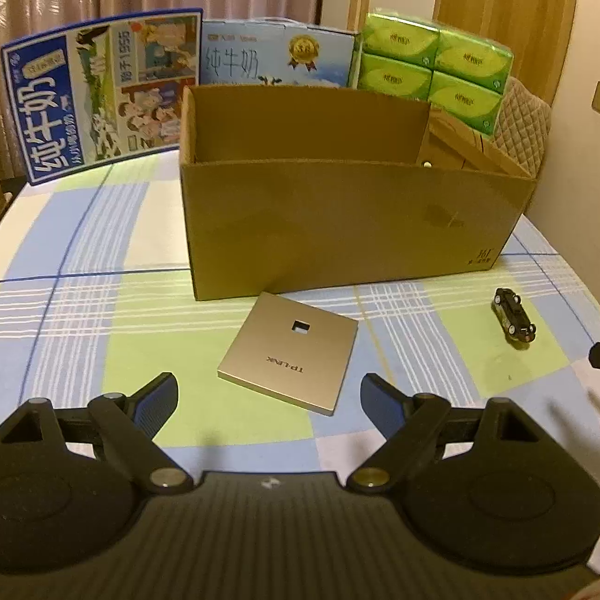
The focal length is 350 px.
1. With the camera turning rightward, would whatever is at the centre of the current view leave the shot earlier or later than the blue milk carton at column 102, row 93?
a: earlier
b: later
b
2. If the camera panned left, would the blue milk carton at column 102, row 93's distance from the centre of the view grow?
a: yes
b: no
b
